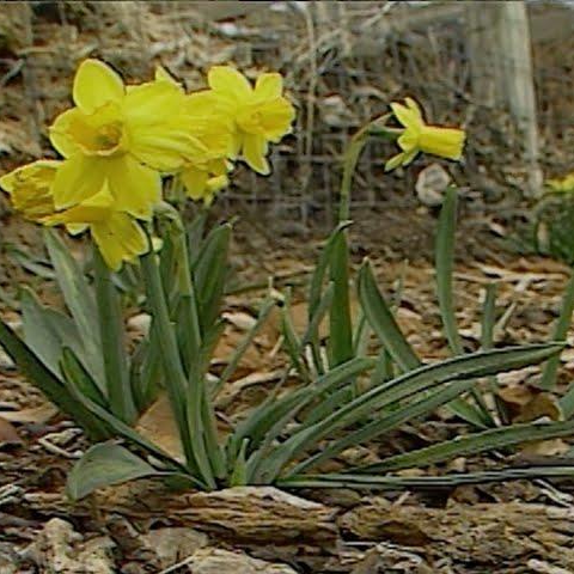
the daffodil cluster at (145, 150) or the green flower stem at (573, 292) farther away ... the green flower stem
approx. length of the bark piece at (227, 512) ... 0.143 meters
the green leaf at (465, 475) range from camera ... 1.056 meters
direct distance the green leaf at (465, 475)–the narrow blade-like leaf at (472, 445) ... 0.024 meters
